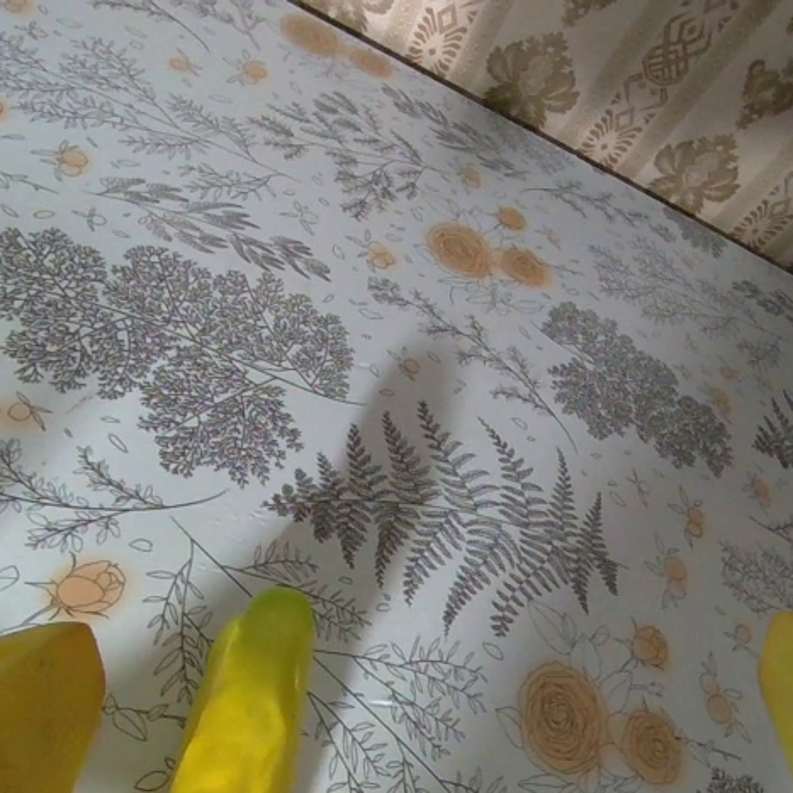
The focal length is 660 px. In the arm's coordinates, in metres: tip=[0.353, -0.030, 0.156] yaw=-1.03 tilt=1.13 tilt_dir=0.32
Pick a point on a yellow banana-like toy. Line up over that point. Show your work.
Yellow banana-like toy: at (248, 703)
Where the gripper would land: (285, 742)
Error right in the picture ~ -0.009 m
Error up in the picture ~ 0.009 m
Picture right, in the arm's axes = (cos(yaw), sin(yaw)) = (cos(-1.03), sin(-1.03)) = (0.515, -0.857)
Picture up, in the arm's axes = (-sin(yaw), cos(yaw)) = (0.857, 0.515)
Move = error right * picture right + error up * picture up = -0.009 * (0.515, -0.857) + 0.009 * (0.857, 0.515) = (0.003, 0.012) m
New position = tip + move = (0.353, -0.030) + (0.003, 0.012) = (0.356, -0.018) m
Length of the move = sqrt(0.003**2 + 0.012**2) = 0.012 m
Lined up before the move (within 0.02 m)? 0.012 < 0.02, so yes
